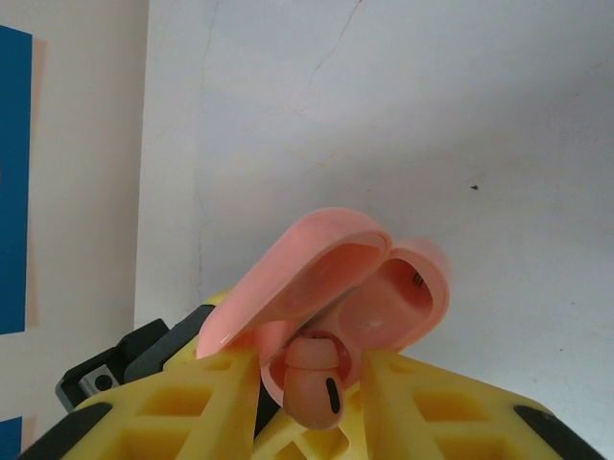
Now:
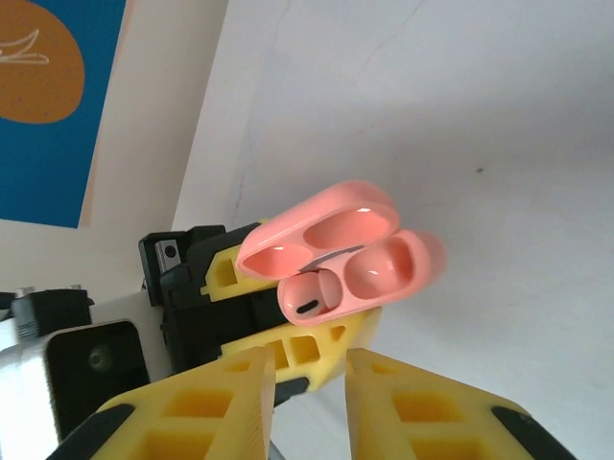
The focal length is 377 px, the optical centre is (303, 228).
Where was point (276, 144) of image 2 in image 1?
[229, 194]
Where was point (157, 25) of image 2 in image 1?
[74, 90]
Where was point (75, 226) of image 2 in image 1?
[21, 329]
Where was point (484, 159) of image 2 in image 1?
[476, 173]
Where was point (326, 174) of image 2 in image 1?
[292, 220]
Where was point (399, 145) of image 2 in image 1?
[369, 173]
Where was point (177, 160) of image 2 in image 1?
[127, 228]
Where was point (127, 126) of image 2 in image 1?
[61, 204]
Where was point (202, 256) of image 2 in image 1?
hidden
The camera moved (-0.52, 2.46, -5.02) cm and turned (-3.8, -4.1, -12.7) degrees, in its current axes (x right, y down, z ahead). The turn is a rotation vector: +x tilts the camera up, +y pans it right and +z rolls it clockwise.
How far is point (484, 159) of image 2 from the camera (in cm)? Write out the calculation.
Same point in image 1: (476, 173)
Lens distortion: small
With the camera's turn undone = (476, 173) rotated by (3.8, 4.1, 12.7) degrees = (523, 189)
Shift in x = 523 - 484 = 39 px
Pixels from centre = 523 - 303 = 220 px
Depth = (focal length * move right - pixels from centre * move ahead) / shift = (377 * (-0.52) - 220 * (-5.02)) / 39 = (-196.04 - (-1104.4)) / 39 = 908.36 / 39 = 23.3 cm
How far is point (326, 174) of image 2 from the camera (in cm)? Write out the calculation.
Same point in image 1: (292, 220)
Lens distortion: small
With the camera's turn undone = (292, 220) rotated by (3.8, 4.1, 12.7) degrees = (324, 196)
Shift in y = 196 - 174 = 22 px
Pixels from centre = 196 - 228 = -32 px
Depth = (focal length * move down - pixels from centre * move ahead) / shift = (377 * 2.46 - (-32) * (-5.02)) / 22 = (927.42 - 160.64) / 22 = 766.78 / 22 = 34.9 cm
